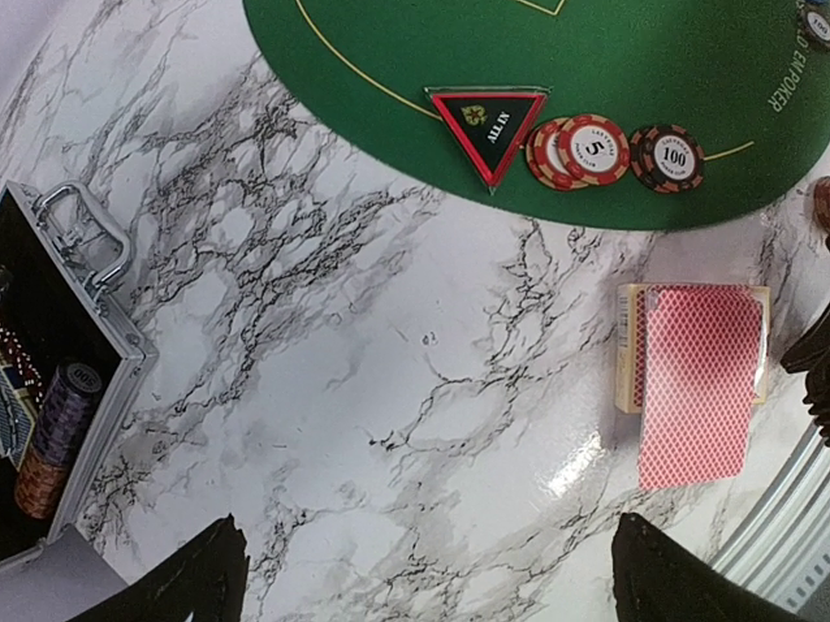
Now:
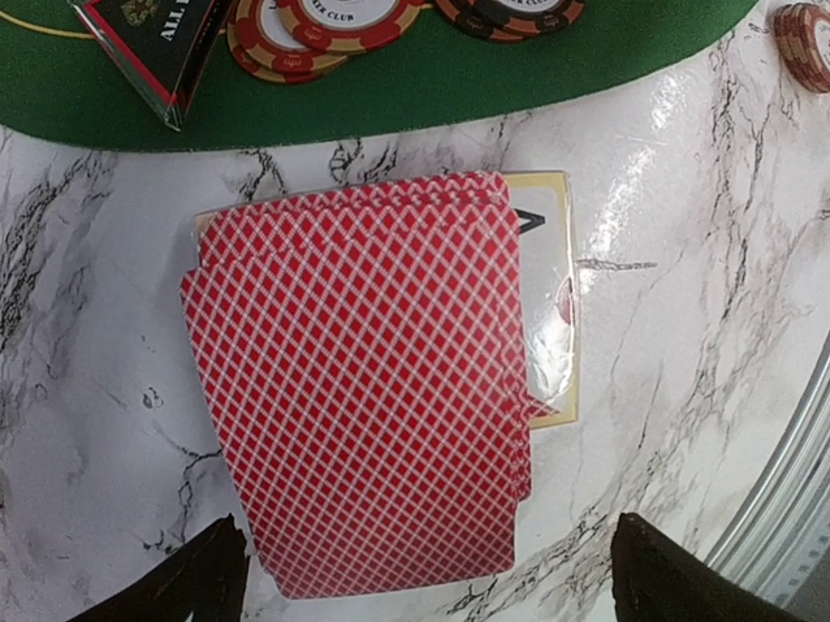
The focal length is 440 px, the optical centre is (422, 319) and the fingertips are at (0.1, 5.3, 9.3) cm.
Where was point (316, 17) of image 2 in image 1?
[578, 160]
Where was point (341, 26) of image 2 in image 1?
[589, 168]
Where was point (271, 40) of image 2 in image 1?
[552, 164]
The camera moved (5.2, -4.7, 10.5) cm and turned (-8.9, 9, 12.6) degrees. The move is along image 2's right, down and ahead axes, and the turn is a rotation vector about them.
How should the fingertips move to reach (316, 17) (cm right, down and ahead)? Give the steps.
Match in image 1: (578, 160)
Lens distortion: too large to triangulate
Depth by eye ≈ 9.3 cm
Right of the camera ≈ -2.8 cm
Down from the camera ≈ -7.8 cm
From the fingertips = (right, down, depth) - fingertips = (-2.8, -7.8, 9.3) - (0.1, 5.3, 9.3) = (-2.9, -13.1, 0.0) cm
Would the fingertips close on that exact spot? no
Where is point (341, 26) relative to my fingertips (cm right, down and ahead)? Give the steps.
Match in image 1: (589, 168)
Lens distortion: too large to triangulate
Depth by eye ≈ 9.4 cm
Right of the camera ≈ -2.1 cm
Down from the camera ≈ -7.5 cm
From the fingertips = (right, down, depth) - fingertips = (-2.1, -7.5, 9.4) - (0.1, 5.3, 9.3) = (-2.2, -12.8, 0.1) cm
Would the fingertips close on that exact spot? no
